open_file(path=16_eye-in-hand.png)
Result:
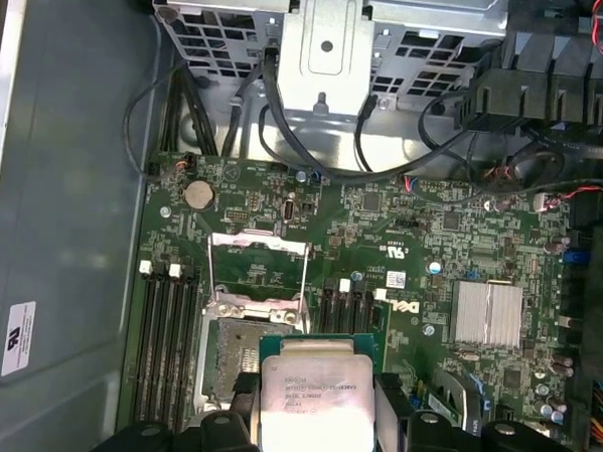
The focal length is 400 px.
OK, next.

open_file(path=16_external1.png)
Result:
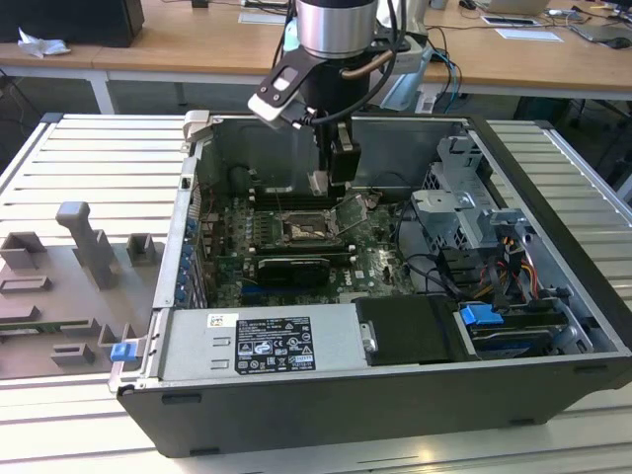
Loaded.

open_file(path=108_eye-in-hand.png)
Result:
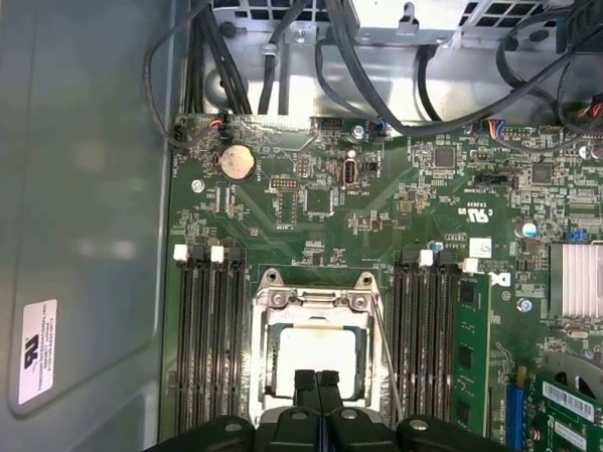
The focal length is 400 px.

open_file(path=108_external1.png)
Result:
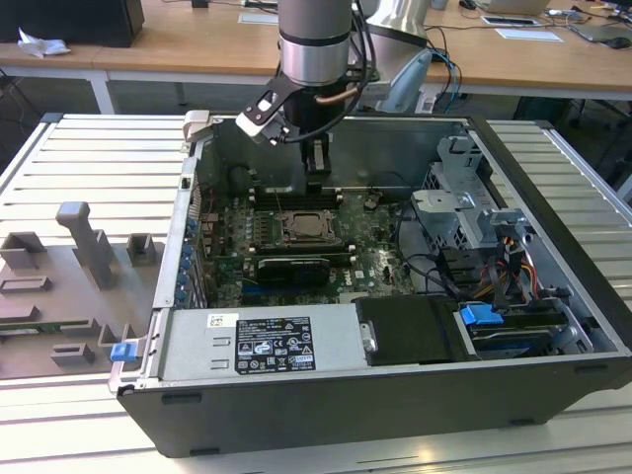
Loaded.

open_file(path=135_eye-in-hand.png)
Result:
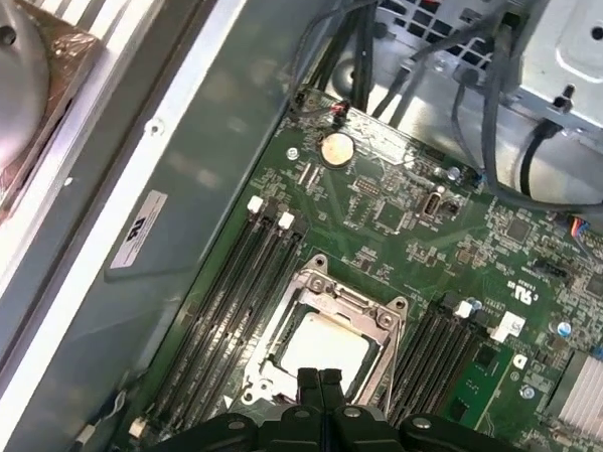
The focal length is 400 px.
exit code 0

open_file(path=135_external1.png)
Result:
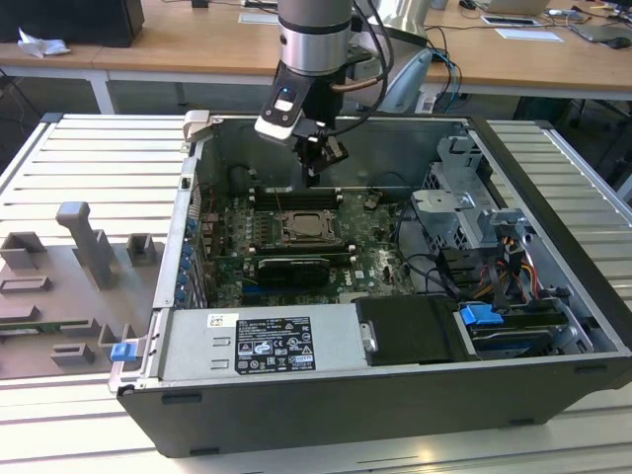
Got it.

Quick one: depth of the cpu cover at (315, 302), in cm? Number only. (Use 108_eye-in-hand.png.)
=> 22.8
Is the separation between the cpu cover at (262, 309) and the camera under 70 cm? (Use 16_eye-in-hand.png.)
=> Yes.
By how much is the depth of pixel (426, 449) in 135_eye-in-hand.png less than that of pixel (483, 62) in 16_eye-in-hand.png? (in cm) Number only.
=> 12.9
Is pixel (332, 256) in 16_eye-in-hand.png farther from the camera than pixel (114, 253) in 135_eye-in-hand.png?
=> Yes.
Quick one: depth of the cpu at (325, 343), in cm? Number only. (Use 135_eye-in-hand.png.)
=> 23.6
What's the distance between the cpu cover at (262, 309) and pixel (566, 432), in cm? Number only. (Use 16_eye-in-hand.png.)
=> 22.4
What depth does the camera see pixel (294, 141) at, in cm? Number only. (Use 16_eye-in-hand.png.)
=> 23.6
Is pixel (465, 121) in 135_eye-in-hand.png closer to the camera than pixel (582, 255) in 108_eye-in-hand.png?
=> No.
